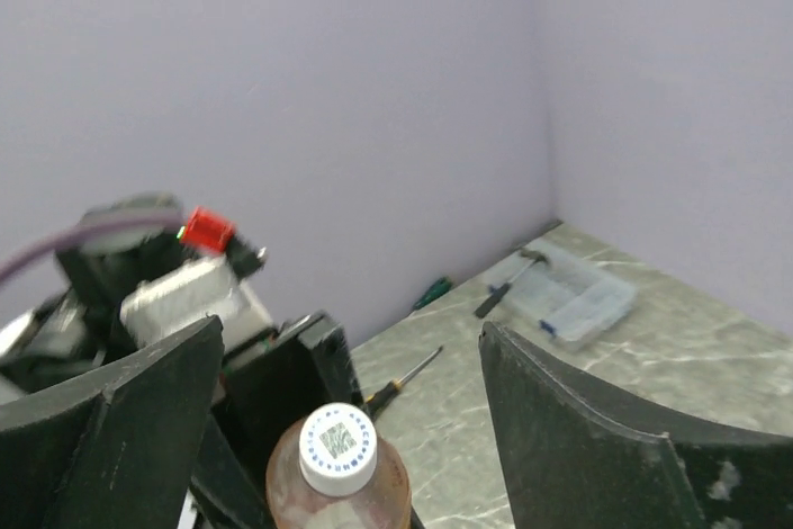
Compared with the fingertips, the short bottle sits off to the side by 5 mm to the left.
The left-right offset of the white cap with respect to the end effector is 6 mm to the left.
As far as I can tell, the white cap is 181 mm from the camera.
